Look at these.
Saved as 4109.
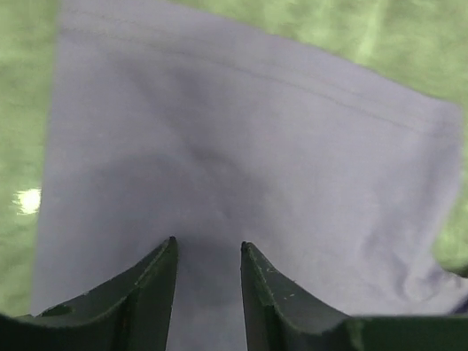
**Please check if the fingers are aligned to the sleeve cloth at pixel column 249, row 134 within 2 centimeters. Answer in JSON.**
{"estimate": false}

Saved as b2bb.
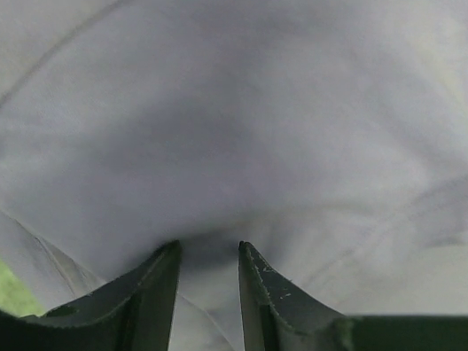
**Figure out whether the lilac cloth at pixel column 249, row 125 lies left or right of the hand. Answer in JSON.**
{"estimate": "right"}

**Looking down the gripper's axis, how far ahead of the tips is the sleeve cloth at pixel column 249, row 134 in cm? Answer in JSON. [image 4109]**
{"estimate_cm": 4.3}

